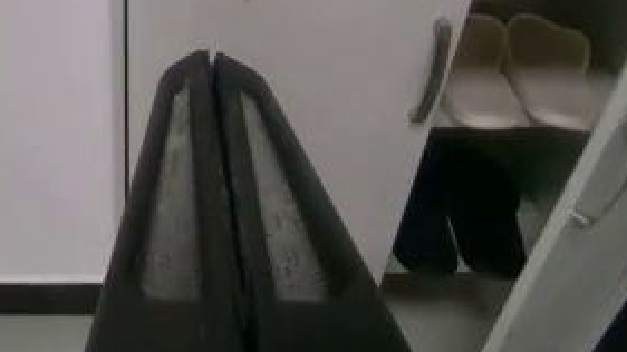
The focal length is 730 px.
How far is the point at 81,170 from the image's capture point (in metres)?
0.86

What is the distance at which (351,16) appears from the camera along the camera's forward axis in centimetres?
48.1

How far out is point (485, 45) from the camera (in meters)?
0.71

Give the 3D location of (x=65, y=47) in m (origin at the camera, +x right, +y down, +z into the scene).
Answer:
(-0.259, -0.134, 0.736)

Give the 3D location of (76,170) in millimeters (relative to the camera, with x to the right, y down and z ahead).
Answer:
(-284, -5, 857)

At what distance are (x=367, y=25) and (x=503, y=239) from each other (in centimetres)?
39.6

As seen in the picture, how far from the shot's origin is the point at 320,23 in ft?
1.57

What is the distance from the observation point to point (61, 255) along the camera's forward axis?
37.52 inches

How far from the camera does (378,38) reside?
0.50m

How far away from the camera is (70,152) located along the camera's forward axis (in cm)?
83.5

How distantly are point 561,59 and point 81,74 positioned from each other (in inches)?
18.50

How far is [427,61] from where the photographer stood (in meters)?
0.52

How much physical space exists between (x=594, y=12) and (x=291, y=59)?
0.40 m

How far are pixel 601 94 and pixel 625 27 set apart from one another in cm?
6.8

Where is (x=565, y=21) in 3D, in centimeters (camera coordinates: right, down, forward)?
(25.0, -16.0, 80.3)

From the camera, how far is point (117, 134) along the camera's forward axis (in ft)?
1.63

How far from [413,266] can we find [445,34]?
0.33m

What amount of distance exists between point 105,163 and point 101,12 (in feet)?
0.69
